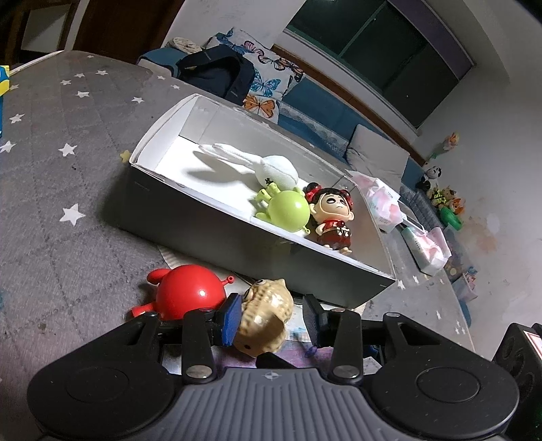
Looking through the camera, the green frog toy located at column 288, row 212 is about 27.6 cm away.
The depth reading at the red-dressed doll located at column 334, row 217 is 31.5 cm.
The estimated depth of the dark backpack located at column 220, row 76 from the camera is 105.1 cm.
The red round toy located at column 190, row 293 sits 14.5 cm from the camera.
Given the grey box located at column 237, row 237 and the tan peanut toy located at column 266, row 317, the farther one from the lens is the grey box.
